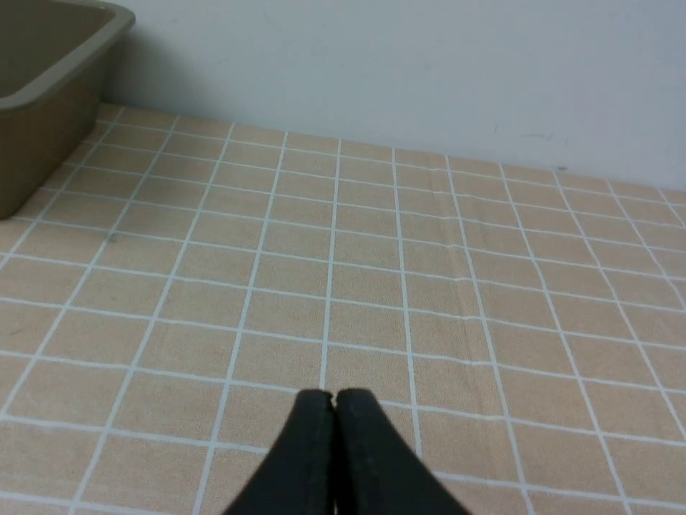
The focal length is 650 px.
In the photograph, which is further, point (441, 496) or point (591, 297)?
point (591, 297)

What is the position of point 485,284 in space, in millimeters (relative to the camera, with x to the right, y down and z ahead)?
(94, 18, 435)

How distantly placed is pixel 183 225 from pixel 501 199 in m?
0.26

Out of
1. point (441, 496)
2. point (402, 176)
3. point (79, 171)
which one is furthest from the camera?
point (402, 176)

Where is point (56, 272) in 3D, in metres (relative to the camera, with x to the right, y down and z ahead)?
(-0.168, 0.009, 0.375)

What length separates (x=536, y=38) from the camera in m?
0.54

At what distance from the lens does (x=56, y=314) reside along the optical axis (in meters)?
0.35

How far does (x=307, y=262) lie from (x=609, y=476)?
0.21m

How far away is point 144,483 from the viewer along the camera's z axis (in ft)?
0.89

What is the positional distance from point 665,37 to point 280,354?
16.17 inches

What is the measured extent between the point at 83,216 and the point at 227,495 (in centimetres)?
23.5

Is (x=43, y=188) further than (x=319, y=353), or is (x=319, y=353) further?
(x=43, y=188)

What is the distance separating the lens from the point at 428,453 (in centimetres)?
31.0

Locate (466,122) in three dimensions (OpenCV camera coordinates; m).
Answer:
(0.109, -0.118, 0.579)

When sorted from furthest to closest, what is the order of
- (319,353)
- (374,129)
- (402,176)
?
(374,129), (402,176), (319,353)

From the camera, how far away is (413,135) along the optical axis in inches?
23.16

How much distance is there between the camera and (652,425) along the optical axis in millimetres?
351

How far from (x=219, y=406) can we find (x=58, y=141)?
0.811ft

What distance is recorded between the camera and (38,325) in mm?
337

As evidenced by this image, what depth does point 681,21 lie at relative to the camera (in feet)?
1.72

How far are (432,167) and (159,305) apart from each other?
293mm

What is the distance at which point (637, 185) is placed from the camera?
601 millimetres

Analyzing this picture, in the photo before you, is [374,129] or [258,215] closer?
[258,215]
